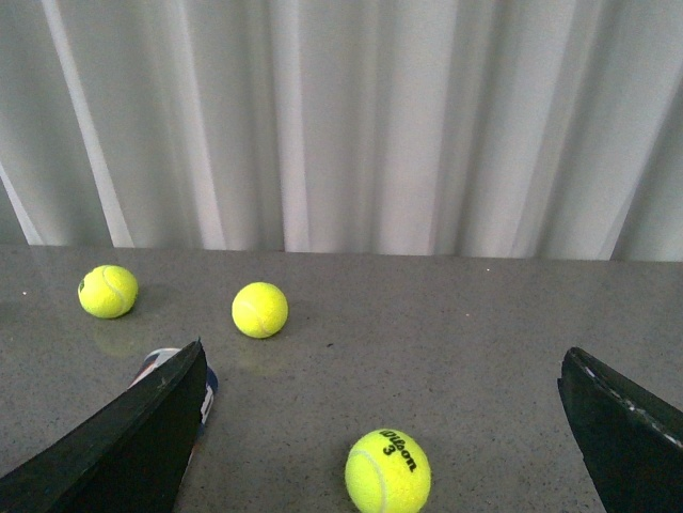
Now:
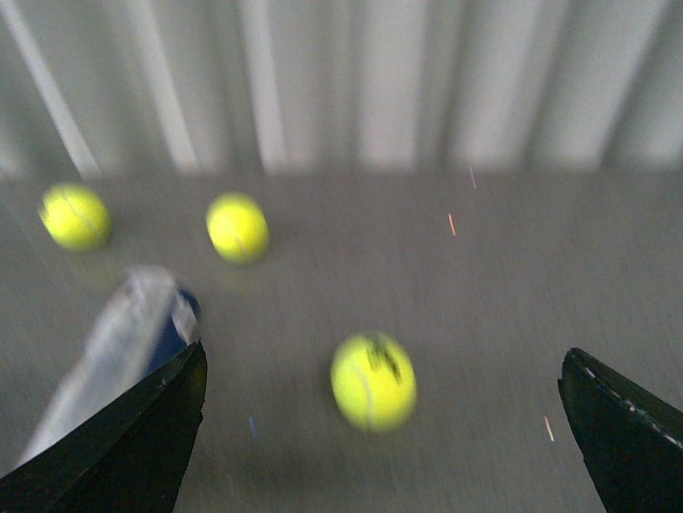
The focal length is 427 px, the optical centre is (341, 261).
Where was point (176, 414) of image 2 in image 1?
on the gripper
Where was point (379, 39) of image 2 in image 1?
[401, 141]
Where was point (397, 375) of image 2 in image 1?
[413, 470]
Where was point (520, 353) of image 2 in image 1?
[540, 454]
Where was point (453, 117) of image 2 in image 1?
[468, 212]
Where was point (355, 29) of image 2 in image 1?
[380, 133]
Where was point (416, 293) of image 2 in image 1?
[432, 383]
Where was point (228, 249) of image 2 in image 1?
[249, 329]
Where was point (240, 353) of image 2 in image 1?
[253, 436]
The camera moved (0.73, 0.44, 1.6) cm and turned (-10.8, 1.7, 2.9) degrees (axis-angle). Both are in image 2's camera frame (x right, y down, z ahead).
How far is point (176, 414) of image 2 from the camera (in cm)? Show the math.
Match in image 1: it moves with the camera, so can't triangulate
Estimated depth ≈ 8.6 cm
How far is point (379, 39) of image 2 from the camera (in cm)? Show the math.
Match in image 1: (401, 141)
Lens distortion: small
Corrected for the turn = (401, 141) rotated by (10.8, -1.7, -2.9) degrees = (383, 46)
Shift in y = 46 − 39 = 7 px, too small to triangulate
Estimated depth ≈ 56.5 cm
